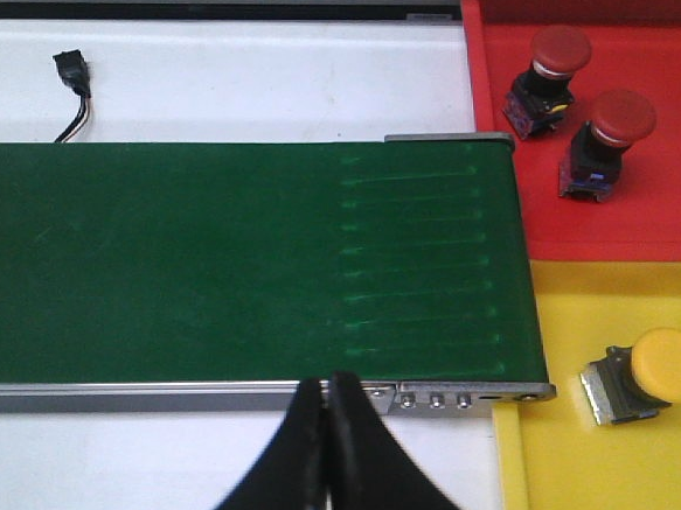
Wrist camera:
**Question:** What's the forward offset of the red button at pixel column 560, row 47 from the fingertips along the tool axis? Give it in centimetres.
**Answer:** 30.1 centimeters

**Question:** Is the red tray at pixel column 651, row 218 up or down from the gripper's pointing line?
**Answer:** Down

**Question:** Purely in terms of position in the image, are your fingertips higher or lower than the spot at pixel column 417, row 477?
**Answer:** Higher

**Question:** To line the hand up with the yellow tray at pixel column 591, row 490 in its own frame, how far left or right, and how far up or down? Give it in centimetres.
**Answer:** 14.8 centimeters to the right, 16.6 centimeters down

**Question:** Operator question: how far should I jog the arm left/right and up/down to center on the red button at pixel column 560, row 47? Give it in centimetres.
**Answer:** 14.6 centimeters to the right, 7.1 centimeters up

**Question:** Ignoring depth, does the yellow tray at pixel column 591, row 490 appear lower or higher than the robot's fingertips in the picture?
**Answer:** Lower

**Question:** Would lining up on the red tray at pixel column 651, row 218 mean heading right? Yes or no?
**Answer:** Yes

